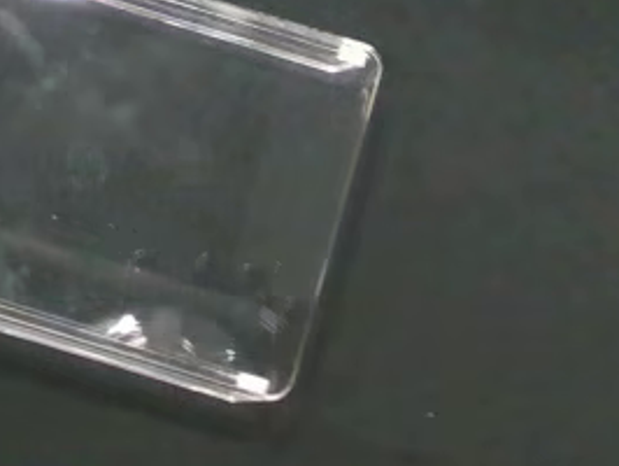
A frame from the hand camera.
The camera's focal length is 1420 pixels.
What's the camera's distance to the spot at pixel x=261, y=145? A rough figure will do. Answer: Around 34 cm
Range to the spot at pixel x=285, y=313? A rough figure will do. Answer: Around 33 cm
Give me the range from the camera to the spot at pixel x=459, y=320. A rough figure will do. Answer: Around 34 cm
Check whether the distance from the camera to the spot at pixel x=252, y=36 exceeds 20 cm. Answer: Yes
